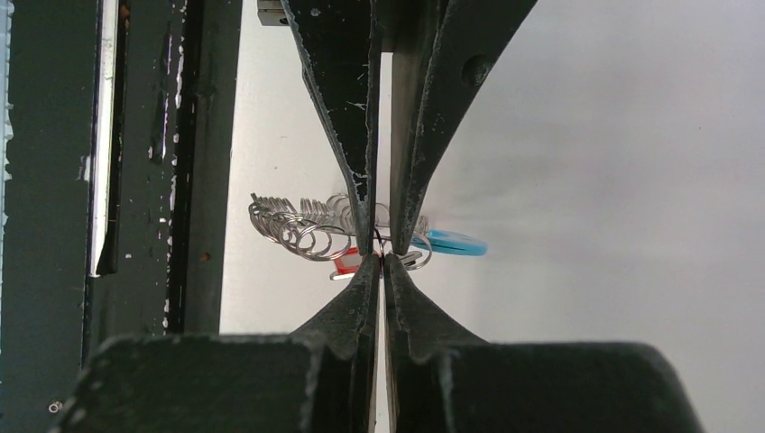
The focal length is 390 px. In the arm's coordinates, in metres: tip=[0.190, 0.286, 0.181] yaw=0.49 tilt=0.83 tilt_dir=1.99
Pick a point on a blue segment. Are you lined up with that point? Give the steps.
Blue segment: at (450, 243)
Spot straight below the gripper: (364, 223)
Gap right in the picture ~ 0.072 m
Gap up in the picture ~ -0.017 m
Picture right, in the arm's axes = (cos(yaw), sin(yaw)) = (cos(0.49), sin(0.49)) = (0.882, 0.471)
Picture up, in the arm's axes = (-sin(yaw), cos(yaw)) = (-0.471, 0.882)
Move = gap right * picture right + gap up * picture up = 0.072 * (0.882, 0.471) + (-0.017) * (-0.471, 0.882) = (0.072, 0.019) m
Goal = tip + move = (0.190, 0.286) + (0.072, 0.019) = (0.262, 0.305) m
Distance to move = sqrt(0.072**2 + 0.019**2) = 0.074 m
Lined up (within 0.02 m)? 0.074 >= 0.02, so no
